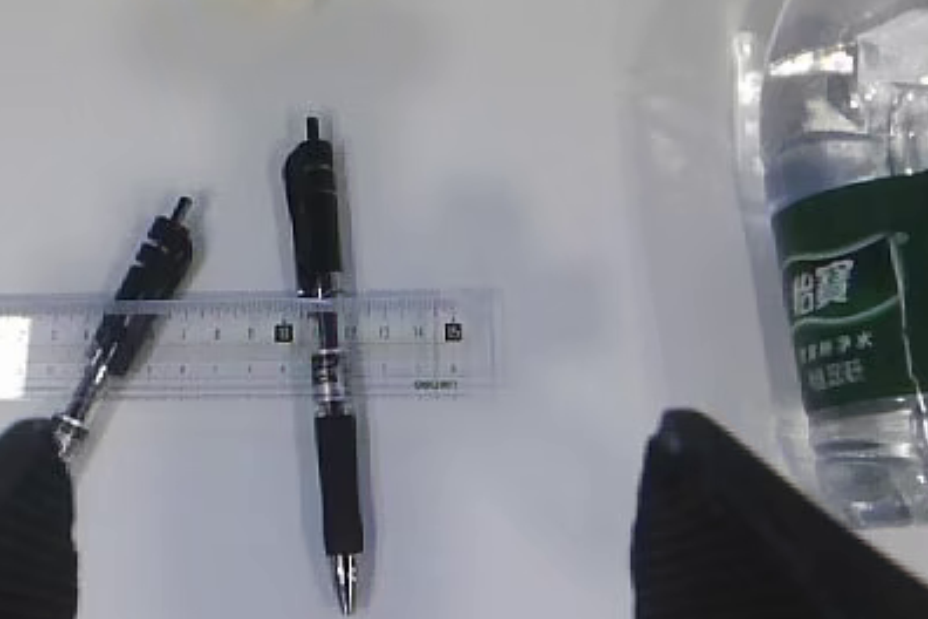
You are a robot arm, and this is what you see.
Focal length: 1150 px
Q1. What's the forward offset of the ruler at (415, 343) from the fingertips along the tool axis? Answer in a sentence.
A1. The gripper's remaining advance to be level with the ruler at (415, 343) is 192mm.

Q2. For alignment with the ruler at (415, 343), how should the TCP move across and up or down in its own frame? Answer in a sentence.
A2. In the gripper's frame, pointing the fingers straight at the ruler at (415, 343) calls for a shift of 24mm to the right and 104mm down.

